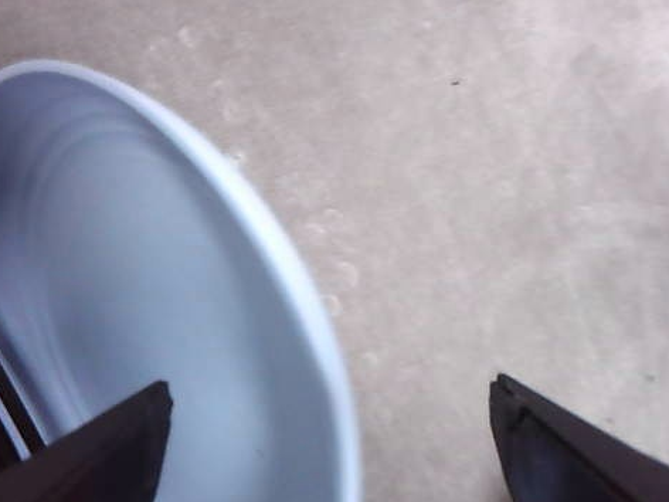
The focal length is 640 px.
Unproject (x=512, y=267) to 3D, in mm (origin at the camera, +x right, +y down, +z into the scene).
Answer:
(121, 11, 438)

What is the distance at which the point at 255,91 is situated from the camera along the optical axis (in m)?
0.412

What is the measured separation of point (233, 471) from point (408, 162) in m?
0.273

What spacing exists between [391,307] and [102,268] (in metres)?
0.203

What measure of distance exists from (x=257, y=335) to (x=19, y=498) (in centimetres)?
10.7

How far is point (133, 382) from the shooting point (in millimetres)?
239

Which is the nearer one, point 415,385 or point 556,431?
point 556,431

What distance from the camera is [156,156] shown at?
188 millimetres

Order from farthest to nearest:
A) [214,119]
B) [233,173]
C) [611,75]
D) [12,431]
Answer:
[611,75], [214,119], [12,431], [233,173]

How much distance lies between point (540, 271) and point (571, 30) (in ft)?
0.802

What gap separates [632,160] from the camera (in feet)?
1.733

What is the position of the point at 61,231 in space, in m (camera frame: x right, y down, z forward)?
(-0.096, -0.007, 0.228)

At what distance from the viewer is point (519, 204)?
1.516ft

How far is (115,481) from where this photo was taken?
3.99 inches

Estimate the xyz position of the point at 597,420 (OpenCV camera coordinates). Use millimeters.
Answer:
(170, 110, 416)

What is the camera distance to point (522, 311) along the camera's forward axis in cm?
42.7

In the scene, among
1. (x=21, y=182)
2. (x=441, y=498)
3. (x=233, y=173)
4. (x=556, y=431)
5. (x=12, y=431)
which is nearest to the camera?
(x=556, y=431)

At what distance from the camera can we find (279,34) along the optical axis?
1.434ft

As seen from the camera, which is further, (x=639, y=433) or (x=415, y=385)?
(x=639, y=433)

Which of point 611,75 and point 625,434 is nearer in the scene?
point 625,434

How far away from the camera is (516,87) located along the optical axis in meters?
0.509

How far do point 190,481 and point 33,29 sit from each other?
276mm

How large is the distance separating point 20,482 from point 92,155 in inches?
5.22
